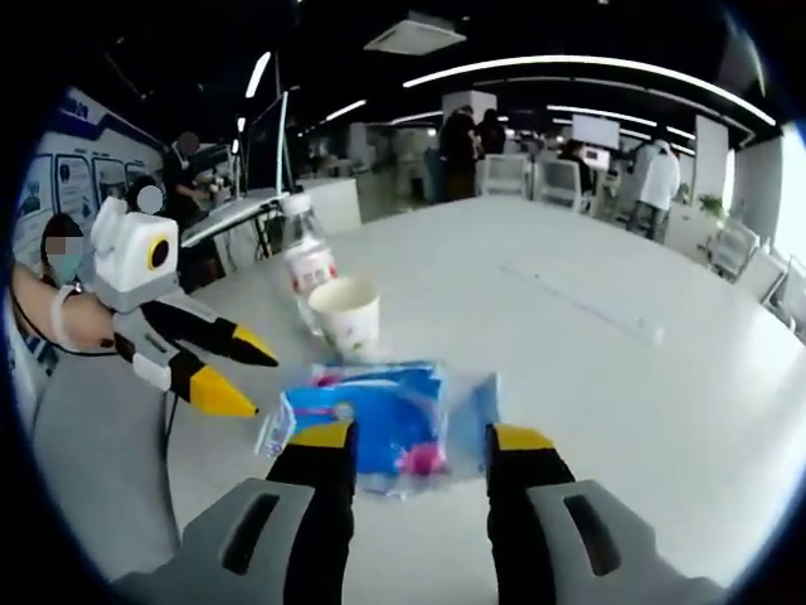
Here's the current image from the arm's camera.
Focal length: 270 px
* **the paper cup at (343, 303) end-to-end length (mm):** 87
* **gripper opening for the paper cup at (343, 303) (mm):** 59
